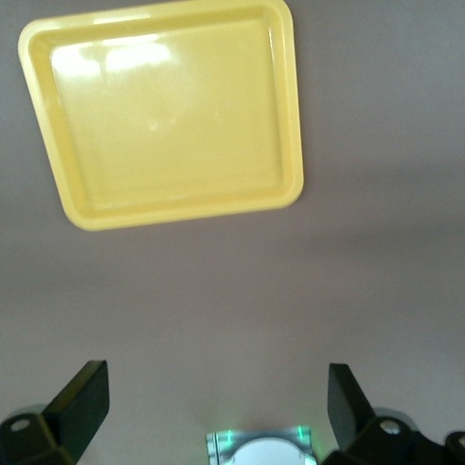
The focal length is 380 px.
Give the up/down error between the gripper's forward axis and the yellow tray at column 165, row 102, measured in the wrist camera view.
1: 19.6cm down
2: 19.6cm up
2
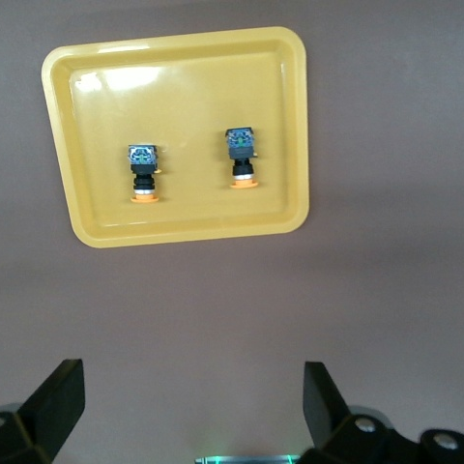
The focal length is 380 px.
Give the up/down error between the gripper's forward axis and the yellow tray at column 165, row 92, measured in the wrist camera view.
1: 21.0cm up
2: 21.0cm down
1
